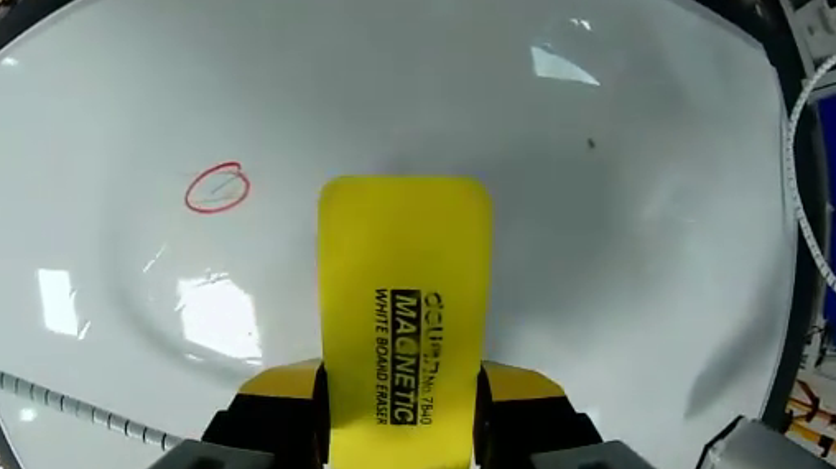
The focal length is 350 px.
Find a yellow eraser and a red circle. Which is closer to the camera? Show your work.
Yellow eraser: at (405, 241), depth ≈ 9.4 cm
Red circle: at (231, 167), depth ≈ 14.5 cm
Comparison: 9.4 < 14.5
Closer to the camera: yellow eraser
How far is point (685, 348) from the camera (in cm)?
16.3
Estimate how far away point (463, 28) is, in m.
0.15
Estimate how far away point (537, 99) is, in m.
0.16
